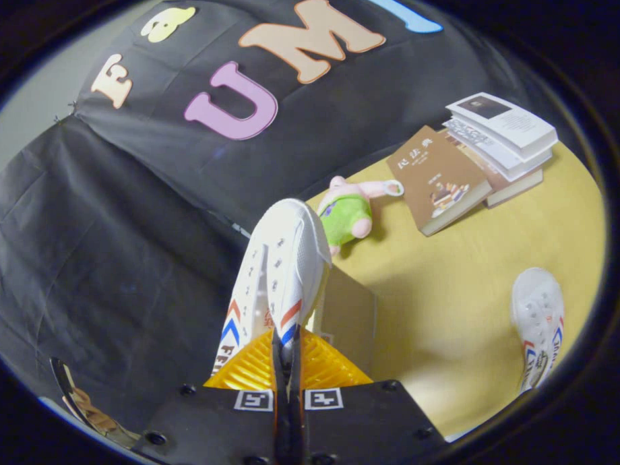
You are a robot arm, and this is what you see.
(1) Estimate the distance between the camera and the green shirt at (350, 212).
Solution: 442 mm.
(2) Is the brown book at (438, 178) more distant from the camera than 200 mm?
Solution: Yes.
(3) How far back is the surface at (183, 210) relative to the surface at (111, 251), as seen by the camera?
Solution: 312 mm.
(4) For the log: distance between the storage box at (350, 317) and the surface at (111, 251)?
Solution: 848 mm.
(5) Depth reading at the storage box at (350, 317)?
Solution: 287 mm.
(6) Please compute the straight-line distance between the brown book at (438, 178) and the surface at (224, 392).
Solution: 473 mm.
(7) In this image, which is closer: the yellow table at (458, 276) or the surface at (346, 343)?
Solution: The surface at (346, 343).
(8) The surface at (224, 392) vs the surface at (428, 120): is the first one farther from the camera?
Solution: No.
